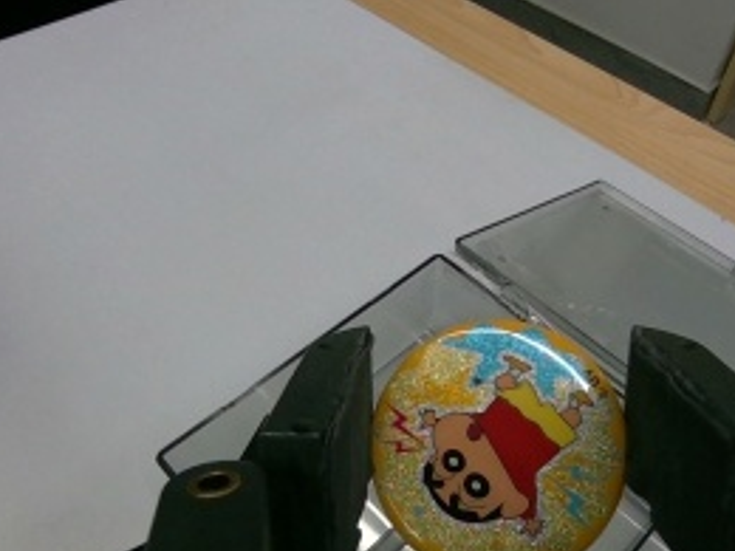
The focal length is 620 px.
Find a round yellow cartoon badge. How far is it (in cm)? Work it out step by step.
Pixel: (498, 430)
Endpoints: (374, 450), (623, 450)
Size in pixels = 623 - 374 = 249 px
True size ~ 3.7 cm
Depth = focal length * true size / size in pixels = 620 * 3.7 / 249 = 9.2 cm
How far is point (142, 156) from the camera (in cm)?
33.0
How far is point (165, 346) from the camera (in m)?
0.260
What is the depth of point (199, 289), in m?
0.278
